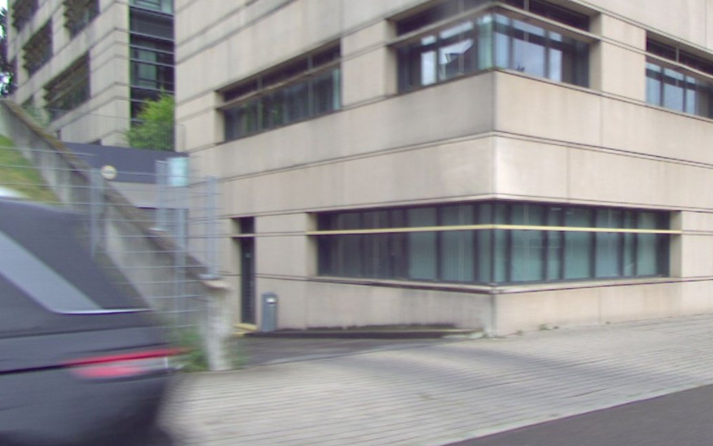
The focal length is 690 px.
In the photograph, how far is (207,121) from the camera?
24.4 meters

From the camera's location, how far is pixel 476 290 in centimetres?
1354

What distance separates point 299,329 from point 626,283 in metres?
8.45

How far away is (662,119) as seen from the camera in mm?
16557

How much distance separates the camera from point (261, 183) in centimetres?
2115

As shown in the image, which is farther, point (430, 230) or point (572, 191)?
point (430, 230)

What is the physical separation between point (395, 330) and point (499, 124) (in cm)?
487

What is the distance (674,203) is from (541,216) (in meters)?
4.43

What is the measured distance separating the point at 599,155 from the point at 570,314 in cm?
356

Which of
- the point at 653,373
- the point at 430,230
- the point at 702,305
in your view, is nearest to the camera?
the point at 653,373

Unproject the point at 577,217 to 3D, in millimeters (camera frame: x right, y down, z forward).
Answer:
(5180, -131, 15722)

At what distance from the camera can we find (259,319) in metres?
21.2

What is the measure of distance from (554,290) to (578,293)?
2.69 feet

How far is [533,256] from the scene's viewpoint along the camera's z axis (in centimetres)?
1484

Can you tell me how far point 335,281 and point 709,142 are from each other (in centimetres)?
1073

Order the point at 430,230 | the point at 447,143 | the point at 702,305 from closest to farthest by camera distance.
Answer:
the point at 447,143 → the point at 430,230 → the point at 702,305

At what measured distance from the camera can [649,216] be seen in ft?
58.7

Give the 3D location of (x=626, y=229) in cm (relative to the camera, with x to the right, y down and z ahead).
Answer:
(672, 14, 1654)

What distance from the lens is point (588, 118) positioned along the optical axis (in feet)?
48.7

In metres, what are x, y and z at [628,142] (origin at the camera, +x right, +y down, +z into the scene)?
(6.42, -1.84, 15.75)

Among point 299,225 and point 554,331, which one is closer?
point 554,331

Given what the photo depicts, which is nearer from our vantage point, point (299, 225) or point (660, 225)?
point (660, 225)

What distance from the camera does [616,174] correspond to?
1540 centimetres
